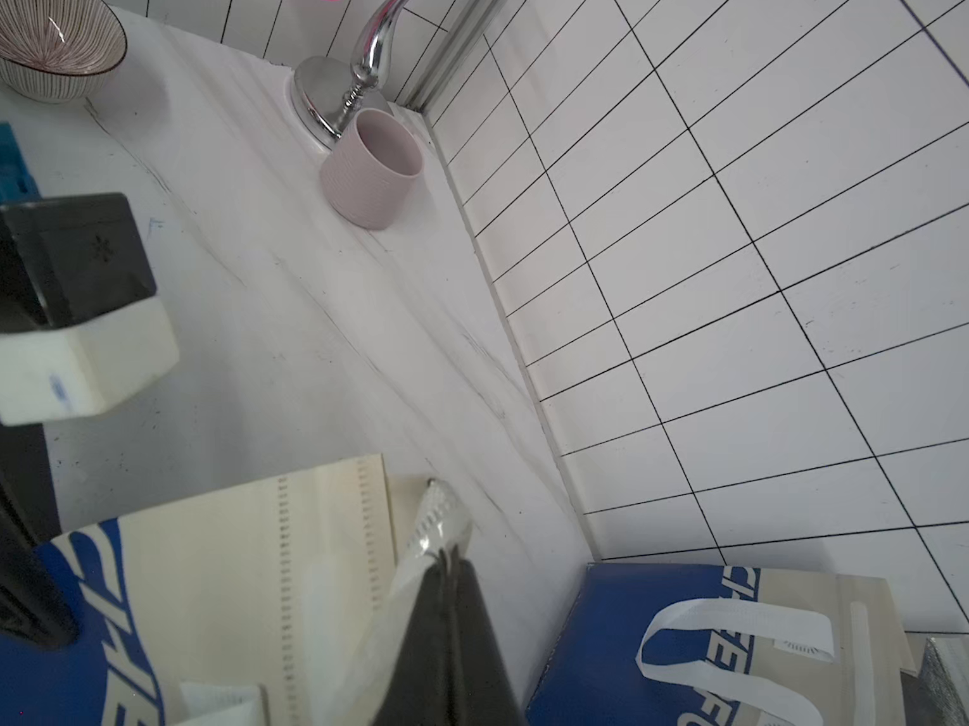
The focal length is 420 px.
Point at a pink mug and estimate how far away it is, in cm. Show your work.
Position in the image: (373, 165)
Opposite edges: (342, 216), (402, 125)
Size in pixels = √((402 - 342)² + (216 - 125)²) = 109 px
Physical size ≈ 12.4 cm
Depth = focal length × physical size / size in pixels = 420 × 12.4 / 109 = 47.8 cm
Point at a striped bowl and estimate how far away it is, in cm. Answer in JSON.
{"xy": [31, 25], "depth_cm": 35.0}
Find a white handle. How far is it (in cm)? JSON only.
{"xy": [804, 626], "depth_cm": 32.1}
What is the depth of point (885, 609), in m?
0.317
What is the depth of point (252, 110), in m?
0.486
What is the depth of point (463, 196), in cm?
69.8
